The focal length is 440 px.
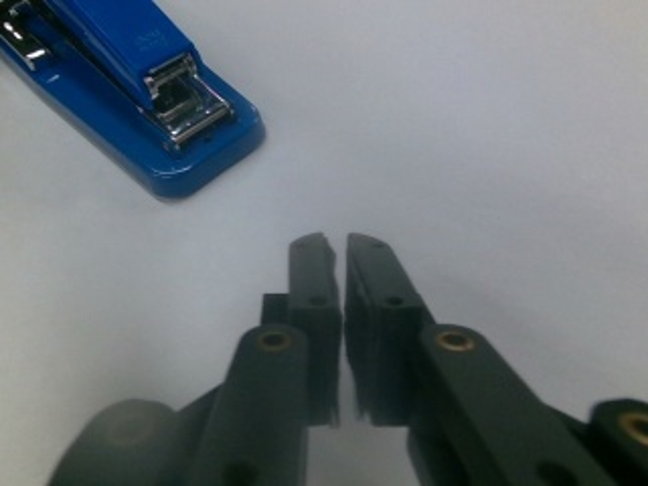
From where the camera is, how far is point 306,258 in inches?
3.57

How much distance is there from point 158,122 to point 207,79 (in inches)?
1.03

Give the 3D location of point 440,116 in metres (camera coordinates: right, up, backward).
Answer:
(0.046, 0.051, -0.179)

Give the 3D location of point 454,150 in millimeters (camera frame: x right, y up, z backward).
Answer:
(49, 35, -170)

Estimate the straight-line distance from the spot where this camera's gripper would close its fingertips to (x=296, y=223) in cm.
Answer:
4.0

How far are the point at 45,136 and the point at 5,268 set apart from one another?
58 mm

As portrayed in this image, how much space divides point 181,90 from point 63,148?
0.176ft

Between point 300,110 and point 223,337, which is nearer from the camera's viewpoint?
point 223,337

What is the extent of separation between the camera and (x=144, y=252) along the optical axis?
14.0cm

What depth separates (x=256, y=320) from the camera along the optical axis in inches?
5.12

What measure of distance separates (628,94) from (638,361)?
12.0cm

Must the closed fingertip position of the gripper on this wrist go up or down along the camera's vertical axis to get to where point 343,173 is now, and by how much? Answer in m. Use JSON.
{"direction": "up", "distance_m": 0.032}

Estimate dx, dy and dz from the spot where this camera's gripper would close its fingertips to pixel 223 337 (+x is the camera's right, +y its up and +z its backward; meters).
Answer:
(-0.031, -0.021, -0.014)

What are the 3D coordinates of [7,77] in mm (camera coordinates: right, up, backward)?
(-136, 71, -179)

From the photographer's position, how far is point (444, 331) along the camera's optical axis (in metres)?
0.073

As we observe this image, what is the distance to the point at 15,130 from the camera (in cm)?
16.4

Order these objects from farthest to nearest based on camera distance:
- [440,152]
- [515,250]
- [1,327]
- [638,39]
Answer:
[638,39], [440,152], [515,250], [1,327]

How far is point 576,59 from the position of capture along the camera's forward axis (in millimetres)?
201

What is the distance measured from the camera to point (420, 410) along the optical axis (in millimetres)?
72

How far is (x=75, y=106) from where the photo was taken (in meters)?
0.158

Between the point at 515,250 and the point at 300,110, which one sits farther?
the point at 300,110

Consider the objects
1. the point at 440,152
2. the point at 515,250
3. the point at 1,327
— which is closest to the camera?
the point at 1,327

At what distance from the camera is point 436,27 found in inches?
8.27

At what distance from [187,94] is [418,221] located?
0.091 metres

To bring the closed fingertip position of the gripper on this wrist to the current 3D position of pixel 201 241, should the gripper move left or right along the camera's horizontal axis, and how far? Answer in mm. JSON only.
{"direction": "left", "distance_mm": 42}

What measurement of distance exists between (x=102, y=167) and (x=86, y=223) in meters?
0.025

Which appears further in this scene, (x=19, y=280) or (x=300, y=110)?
(x=300, y=110)
